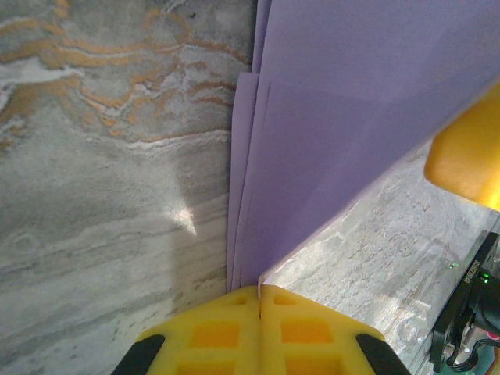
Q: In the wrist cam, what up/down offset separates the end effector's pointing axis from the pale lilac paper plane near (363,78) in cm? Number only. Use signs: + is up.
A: 6.4
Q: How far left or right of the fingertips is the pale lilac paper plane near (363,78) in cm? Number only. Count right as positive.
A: 2.6
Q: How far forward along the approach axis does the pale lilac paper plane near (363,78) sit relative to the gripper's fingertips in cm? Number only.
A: 1.1
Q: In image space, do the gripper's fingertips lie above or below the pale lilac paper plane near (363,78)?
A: below
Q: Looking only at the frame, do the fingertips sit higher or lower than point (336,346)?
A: higher
